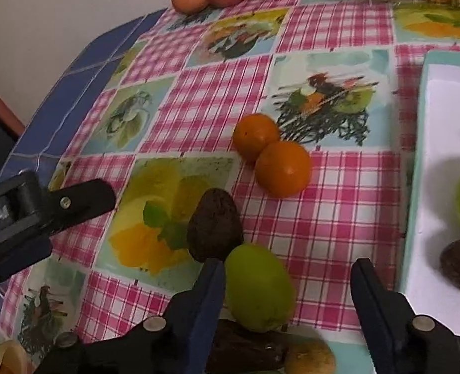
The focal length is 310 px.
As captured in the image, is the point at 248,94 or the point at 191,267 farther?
the point at 248,94

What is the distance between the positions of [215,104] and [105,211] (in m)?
0.180

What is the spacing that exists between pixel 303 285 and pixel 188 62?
299 mm

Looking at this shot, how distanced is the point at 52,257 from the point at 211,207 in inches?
8.50

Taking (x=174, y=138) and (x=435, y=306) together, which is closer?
(x=435, y=306)

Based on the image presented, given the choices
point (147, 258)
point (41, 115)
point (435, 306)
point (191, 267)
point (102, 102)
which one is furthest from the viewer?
point (41, 115)

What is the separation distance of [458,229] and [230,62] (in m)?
0.279

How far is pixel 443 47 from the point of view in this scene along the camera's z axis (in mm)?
207

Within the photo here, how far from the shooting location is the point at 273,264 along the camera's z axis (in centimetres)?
15.9

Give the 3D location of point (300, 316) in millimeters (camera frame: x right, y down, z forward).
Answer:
(39, 75, 163)

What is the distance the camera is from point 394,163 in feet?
0.605

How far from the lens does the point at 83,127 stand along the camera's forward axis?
407 millimetres

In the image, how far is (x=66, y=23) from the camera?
2.192ft

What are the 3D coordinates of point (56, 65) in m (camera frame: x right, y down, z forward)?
(-0.586, -0.385, 0.827)

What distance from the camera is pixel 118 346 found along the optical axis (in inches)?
2.97

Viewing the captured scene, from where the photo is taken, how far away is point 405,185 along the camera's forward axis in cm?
17.4

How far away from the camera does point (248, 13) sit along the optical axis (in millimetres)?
385
